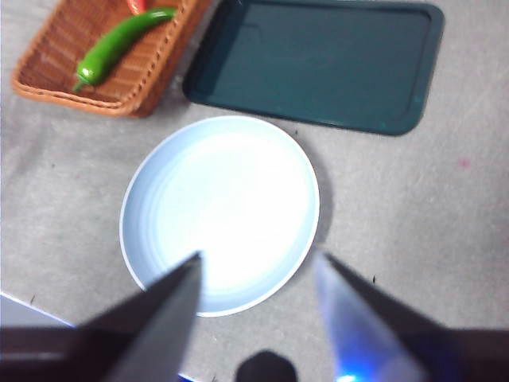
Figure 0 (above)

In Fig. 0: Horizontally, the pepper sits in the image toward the left.
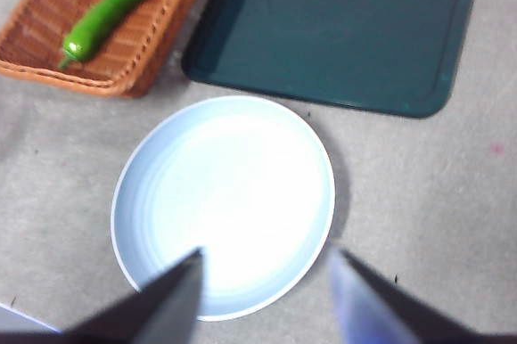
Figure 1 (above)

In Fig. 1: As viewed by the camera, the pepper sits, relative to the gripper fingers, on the left.
